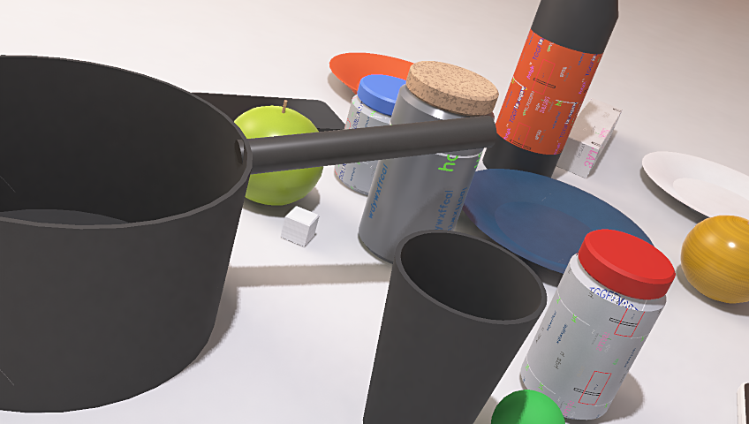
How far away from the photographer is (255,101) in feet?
2.594

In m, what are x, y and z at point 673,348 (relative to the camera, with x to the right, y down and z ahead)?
(0.235, 0.107, 0.603)

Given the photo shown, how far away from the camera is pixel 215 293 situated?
44.1 cm

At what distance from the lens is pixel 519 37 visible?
1378 millimetres

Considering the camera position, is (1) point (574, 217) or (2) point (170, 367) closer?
(2) point (170, 367)

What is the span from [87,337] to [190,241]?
0.222 feet

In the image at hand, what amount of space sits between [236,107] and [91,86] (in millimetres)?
266

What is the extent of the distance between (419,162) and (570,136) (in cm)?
36.1

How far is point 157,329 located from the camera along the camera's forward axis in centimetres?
40.0

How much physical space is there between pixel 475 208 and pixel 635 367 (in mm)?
203

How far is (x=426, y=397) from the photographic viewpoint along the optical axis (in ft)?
1.289

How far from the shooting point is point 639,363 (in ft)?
1.879

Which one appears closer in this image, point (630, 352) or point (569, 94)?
point (630, 352)

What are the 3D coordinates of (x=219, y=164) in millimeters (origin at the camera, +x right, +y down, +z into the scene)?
(-99, -30, 489)

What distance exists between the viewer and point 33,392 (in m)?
0.382

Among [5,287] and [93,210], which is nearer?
[5,287]

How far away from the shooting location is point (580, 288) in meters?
0.459
